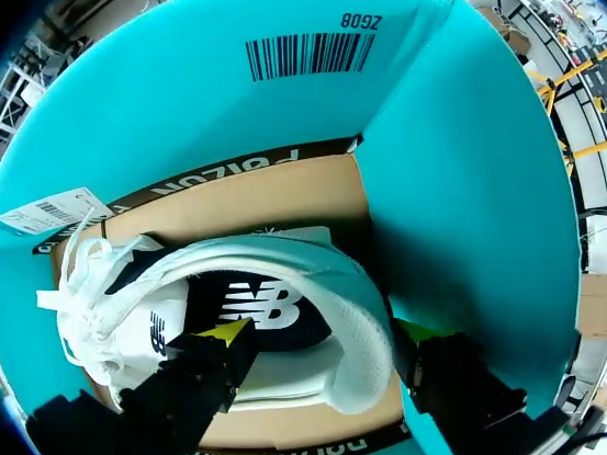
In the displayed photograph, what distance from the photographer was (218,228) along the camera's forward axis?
0.570ft

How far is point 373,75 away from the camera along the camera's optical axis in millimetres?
79

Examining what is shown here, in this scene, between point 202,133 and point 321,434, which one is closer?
point 202,133

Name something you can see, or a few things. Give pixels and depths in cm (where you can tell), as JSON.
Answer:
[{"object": "black barcode", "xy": [307, 53], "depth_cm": 6.3}, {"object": "white shoe", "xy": [287, 285]}]

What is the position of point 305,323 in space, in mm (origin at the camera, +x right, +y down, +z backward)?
(1, 55, -123)

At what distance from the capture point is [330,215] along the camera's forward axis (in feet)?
0.58

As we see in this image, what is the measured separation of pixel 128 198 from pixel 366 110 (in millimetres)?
181

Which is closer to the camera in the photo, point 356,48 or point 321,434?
point 356,48

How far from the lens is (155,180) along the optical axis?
0.13m

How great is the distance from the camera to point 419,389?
5.9 centimetres

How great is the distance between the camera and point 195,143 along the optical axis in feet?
0.35

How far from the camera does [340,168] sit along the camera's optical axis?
0.18 meters

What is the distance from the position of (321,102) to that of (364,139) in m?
0.06

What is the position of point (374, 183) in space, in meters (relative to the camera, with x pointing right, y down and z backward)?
(0.048, -0.030, -0.150)

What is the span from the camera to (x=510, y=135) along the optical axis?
3.9 cm

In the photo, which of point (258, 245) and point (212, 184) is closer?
point (258, 245)

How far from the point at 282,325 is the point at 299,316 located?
0.01 metres

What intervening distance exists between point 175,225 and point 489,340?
21.7cm
